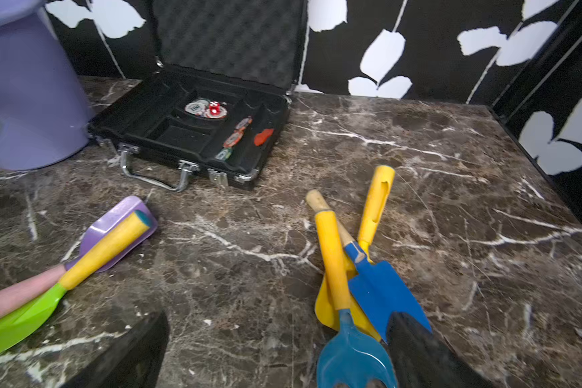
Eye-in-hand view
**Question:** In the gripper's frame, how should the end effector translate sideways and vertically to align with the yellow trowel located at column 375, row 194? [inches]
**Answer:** 5.0 in right / 1.7 in down.

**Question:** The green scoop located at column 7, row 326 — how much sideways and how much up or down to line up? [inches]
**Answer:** 10.3 in left / 4.7 in down.

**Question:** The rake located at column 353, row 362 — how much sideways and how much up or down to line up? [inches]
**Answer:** 2.8 in right / 5.3 in down.

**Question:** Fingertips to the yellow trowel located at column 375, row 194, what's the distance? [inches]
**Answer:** ~9.5 in.

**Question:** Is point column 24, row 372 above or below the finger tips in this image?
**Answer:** Below.

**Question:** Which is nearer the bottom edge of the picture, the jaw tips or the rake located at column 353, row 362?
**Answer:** The rake located at column 353, row 362.

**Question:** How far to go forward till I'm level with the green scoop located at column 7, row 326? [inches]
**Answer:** ~3.0 in.

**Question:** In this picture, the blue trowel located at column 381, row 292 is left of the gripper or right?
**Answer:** Right.

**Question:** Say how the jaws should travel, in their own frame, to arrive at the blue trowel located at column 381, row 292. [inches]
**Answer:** 4.4 in right / 4.3 in down / 4.3 in forward.

